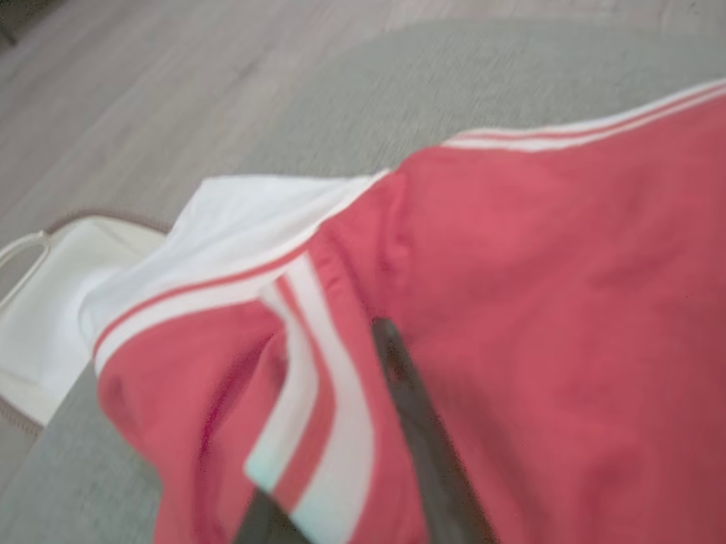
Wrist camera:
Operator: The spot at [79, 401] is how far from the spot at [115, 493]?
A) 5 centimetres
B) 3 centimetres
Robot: A
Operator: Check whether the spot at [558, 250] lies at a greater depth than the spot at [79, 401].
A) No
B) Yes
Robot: A
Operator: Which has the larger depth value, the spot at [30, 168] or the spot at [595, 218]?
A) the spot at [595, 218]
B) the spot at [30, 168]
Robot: B
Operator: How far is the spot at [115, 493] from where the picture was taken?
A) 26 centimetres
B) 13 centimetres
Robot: B
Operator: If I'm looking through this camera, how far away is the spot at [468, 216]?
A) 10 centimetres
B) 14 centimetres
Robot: B
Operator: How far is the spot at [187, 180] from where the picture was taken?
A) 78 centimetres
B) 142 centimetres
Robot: A
